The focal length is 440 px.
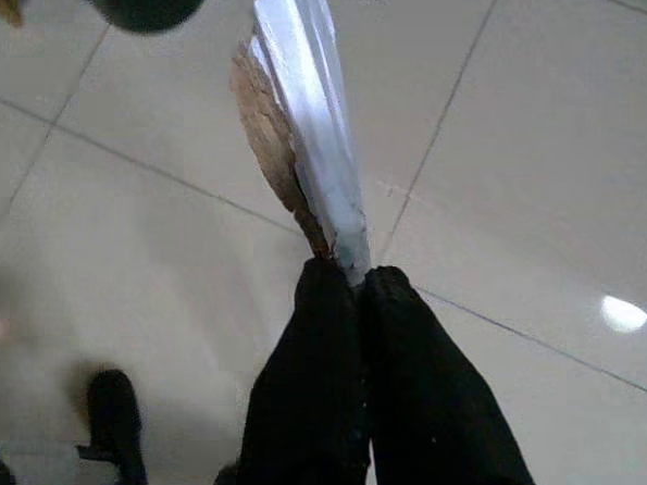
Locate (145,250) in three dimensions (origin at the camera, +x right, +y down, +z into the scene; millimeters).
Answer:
(-275, 13, 675)

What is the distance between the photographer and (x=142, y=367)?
641 mm

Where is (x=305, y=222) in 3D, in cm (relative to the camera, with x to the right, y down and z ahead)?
(-0.4, -0.5, 9.9)

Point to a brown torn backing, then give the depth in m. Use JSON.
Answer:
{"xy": [266, 128], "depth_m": 0.098}

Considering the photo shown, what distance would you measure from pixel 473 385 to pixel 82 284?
71.8 cm

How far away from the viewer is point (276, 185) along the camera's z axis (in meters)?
0.101

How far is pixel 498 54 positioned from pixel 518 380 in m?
0.515

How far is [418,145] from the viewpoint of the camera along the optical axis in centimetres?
70.5

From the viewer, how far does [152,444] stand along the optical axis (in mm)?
632

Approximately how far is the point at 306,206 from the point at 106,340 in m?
0.655

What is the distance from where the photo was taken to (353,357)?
66 mm

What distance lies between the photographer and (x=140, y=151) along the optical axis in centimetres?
69.7

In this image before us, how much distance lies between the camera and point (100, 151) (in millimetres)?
697

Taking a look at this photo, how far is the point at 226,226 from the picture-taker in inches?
26.54

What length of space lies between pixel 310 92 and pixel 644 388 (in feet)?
2.506
